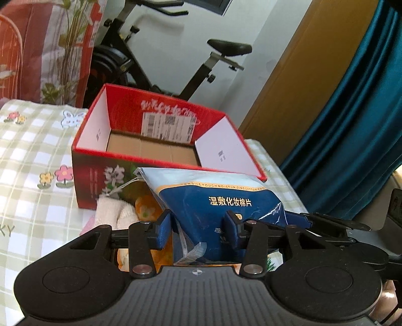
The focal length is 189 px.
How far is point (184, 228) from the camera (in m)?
0.14
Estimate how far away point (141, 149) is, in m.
0.43
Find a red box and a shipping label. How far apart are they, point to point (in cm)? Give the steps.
Red box: at (161, 155), depth ≈ 44.2 cm
Shipping label: at (168, 125), depth ≈ 44.6 cm
Gap across the image ≈ 7.6 cm
Depth gap = 44.6 − 44.2 = 0.4 cm
Total distance = √(gap across the image² + depth gap²) = √(7.6² + 0.4²) = 7.6 cm
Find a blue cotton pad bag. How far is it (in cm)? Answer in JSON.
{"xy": [221, 201], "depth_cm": 16.4}
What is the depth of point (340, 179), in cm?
62.3
